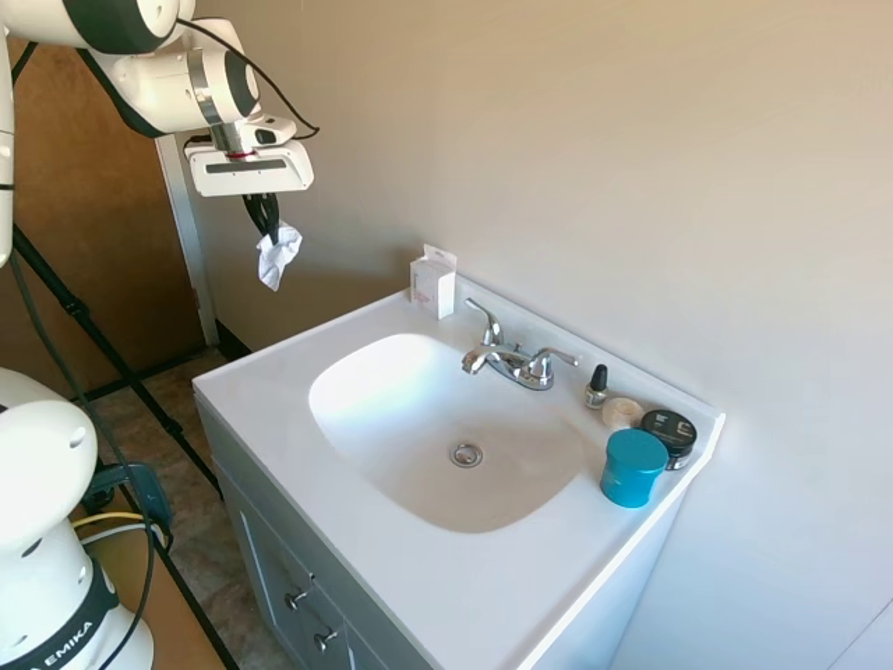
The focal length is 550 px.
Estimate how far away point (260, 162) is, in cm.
87.7
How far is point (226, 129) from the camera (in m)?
0.823
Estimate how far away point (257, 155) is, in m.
0.866
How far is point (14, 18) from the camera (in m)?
0.356
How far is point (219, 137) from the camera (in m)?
0.832
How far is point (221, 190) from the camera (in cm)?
91.1
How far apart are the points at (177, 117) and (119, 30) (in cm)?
39.3
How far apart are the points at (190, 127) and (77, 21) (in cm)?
41.4
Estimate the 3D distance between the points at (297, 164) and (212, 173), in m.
0.152
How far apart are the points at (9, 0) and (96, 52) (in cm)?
25.2
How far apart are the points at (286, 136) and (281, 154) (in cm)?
3.1
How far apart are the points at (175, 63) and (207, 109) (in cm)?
6.4
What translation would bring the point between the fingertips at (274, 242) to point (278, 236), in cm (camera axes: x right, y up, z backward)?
0.8, 0.9, 0.3
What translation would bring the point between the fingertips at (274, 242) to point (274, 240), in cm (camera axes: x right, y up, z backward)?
0.4, 0.0, 1.4
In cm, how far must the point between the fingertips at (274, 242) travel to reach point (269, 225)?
3.9
